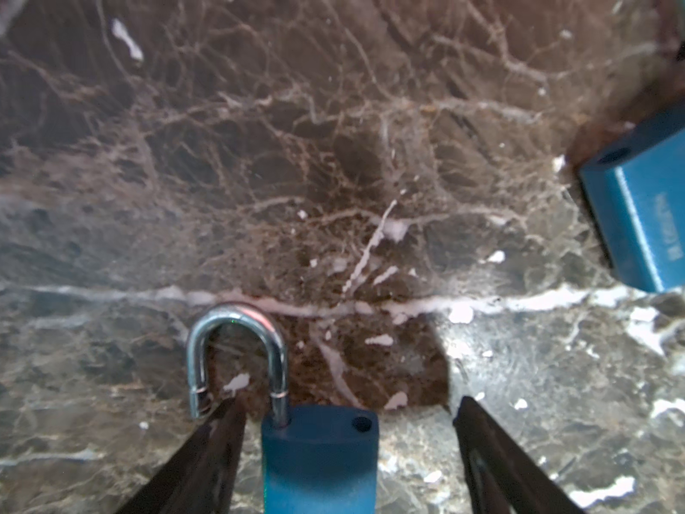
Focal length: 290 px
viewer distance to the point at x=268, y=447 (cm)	9.1
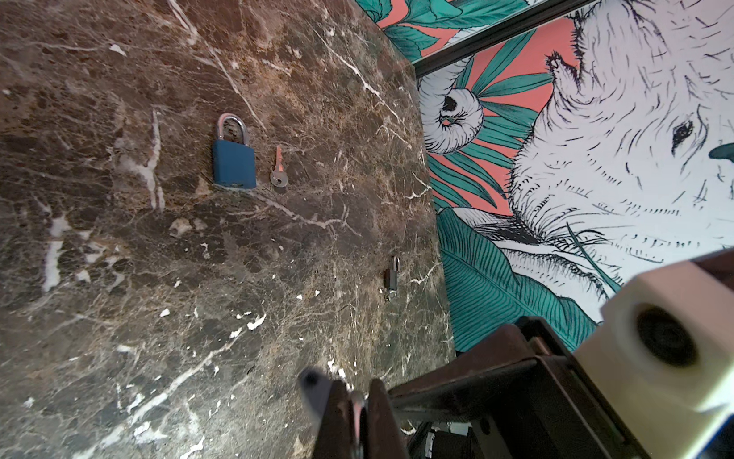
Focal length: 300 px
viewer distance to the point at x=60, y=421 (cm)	16.3
